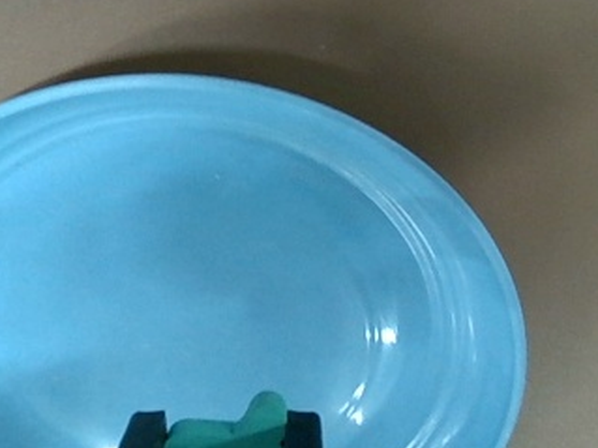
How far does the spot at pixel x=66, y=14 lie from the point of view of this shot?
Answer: 17.6cm
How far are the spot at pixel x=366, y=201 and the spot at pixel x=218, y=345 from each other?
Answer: 6.7cm
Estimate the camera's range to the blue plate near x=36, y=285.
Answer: 20.9cm
